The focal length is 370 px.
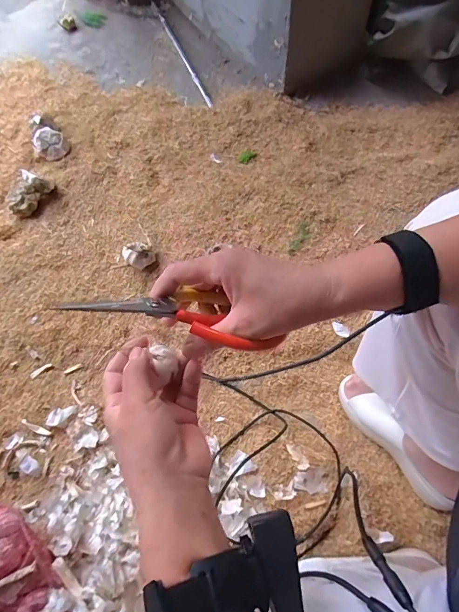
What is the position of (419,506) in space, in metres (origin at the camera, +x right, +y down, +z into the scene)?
(0.314, 0.332, 0.618)

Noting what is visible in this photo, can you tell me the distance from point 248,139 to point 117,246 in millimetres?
421

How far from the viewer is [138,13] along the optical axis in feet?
3.621

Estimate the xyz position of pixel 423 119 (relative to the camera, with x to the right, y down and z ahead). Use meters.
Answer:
(0.493, -0.473, 0.948)

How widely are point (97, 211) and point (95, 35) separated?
0.600 m

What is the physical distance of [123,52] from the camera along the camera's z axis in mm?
1058

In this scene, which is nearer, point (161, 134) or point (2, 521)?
point (2, 521)

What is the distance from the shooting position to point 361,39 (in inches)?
39.45

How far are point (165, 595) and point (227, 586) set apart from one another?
0.038 meters

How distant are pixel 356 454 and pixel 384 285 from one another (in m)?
0.493

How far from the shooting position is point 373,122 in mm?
950

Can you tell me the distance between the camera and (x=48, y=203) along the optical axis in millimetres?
877

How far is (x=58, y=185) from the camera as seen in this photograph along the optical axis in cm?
89.5

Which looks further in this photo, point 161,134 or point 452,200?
point 161,134

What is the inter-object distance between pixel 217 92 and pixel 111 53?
12.98 inches

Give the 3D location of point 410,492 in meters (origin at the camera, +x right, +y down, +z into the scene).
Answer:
(0.306, 0.315, 0.630)

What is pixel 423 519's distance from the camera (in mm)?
611

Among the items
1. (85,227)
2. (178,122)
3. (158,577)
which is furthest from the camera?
(178,122)

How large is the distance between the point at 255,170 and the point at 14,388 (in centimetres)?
70.5

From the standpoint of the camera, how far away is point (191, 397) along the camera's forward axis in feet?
1.073

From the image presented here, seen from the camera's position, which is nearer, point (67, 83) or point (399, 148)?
point (399, 148)

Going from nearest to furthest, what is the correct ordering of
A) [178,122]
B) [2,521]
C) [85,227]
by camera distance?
1. [2,521]
2. [85,227]
3. [178,122]

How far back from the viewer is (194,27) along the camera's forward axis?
1101mm
